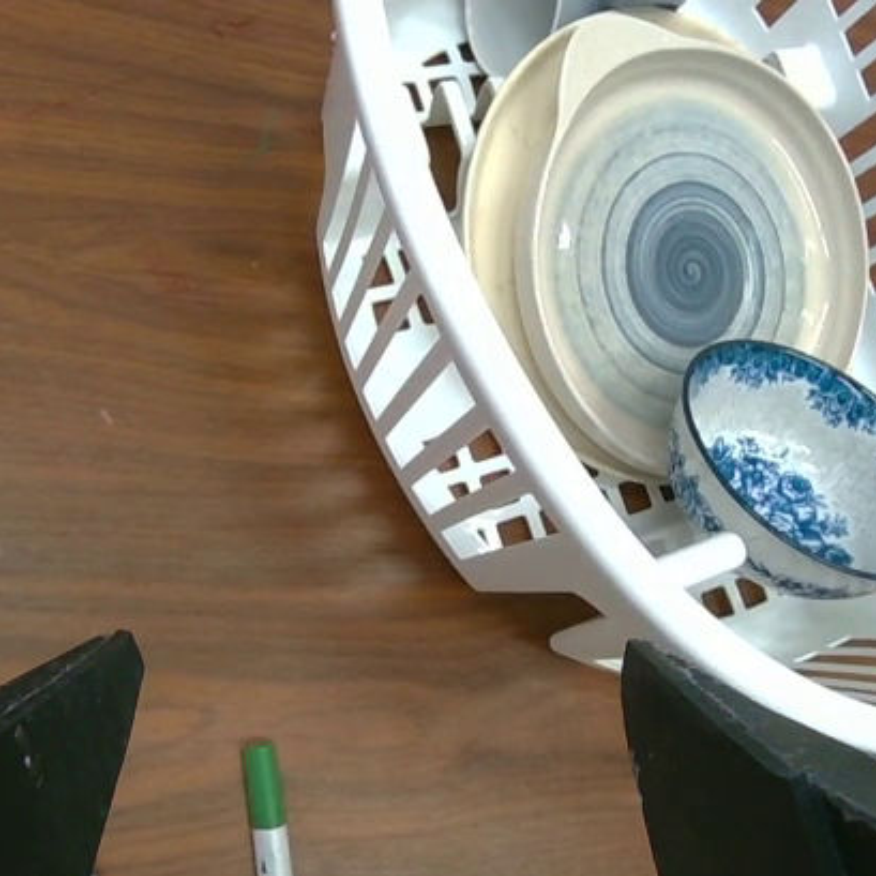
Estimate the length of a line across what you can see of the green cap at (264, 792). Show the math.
Actual span ≈ 3.1 cm
Opposite edges: (259, 742), (268, 827)
Apparent span = √((268 - 259)² + (827 - 742)²) = 85 px
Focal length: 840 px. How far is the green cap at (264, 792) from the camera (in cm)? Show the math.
Distance = focal length × actual span / apparent span = 840 × 3.1 / 85 = 30.6 cm
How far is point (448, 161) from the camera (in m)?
0.390
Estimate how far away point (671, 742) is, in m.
0.122
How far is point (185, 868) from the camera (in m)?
0.304
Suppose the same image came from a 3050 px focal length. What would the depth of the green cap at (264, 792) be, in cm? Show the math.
Distance = focal length × actual span / apparent span = 3050 × 3.1 / 85 = 111.2 cm
